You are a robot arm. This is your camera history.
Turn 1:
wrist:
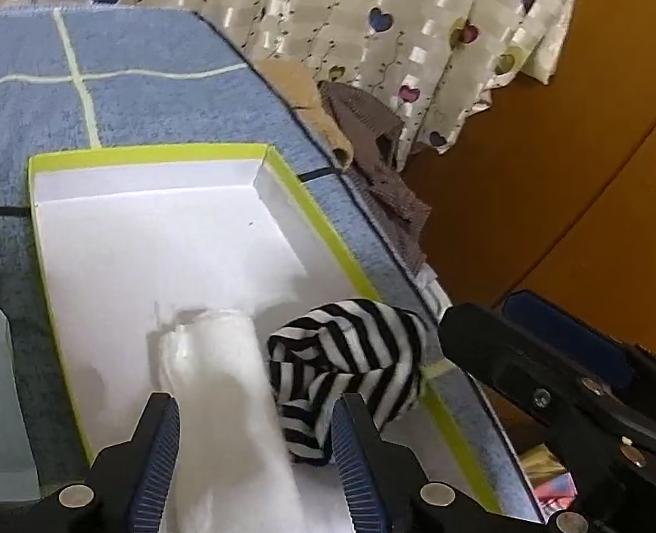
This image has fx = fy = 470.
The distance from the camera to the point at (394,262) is 306 millimeters.
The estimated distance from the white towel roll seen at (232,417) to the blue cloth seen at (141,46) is 373 millimeters.
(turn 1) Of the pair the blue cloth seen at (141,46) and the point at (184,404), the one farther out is the blue cloth seen at (141,46).
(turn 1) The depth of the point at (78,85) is 310 millimeters.
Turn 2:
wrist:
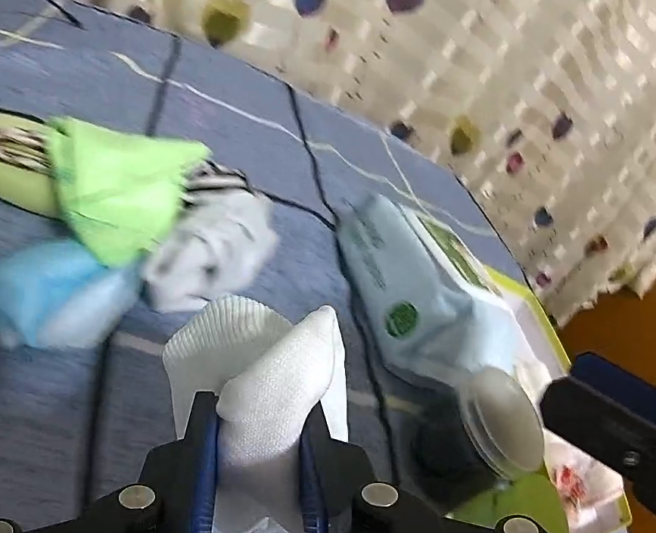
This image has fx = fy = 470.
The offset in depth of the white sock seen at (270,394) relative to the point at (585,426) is -29 millimeters.
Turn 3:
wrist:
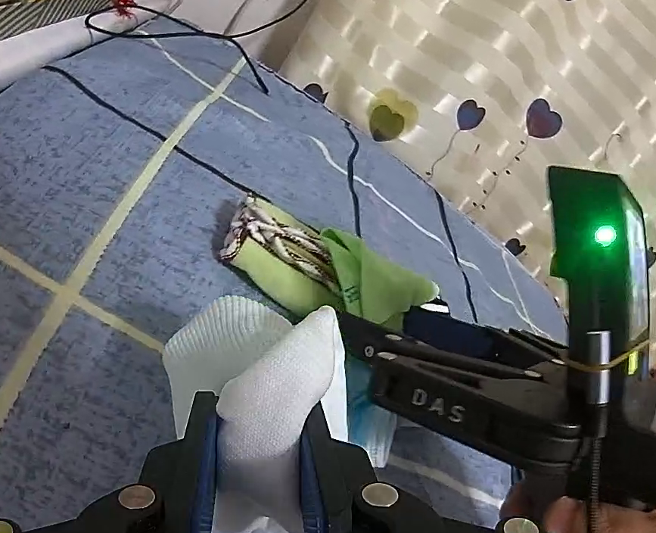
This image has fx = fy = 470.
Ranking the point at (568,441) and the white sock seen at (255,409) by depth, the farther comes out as the point at (568,441).
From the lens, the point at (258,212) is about 249 millimeters away.
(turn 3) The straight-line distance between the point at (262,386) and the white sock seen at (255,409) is 6 millimeters.
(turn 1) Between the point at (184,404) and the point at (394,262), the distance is 176 millimeters.
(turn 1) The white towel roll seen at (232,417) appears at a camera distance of 171 millimeters.
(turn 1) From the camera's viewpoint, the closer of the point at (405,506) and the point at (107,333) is the point at (405,506).
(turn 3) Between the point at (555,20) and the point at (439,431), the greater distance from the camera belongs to the point at (555,20).
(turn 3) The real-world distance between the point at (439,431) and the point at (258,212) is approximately 150 millimeters.
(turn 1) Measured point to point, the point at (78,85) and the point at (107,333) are 230 millimeters apart.
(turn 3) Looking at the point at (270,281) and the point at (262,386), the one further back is the point at (270,281).
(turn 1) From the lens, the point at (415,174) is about 1078 millimeters away.
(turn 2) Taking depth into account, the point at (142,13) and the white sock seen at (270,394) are 572 millimeters apart.
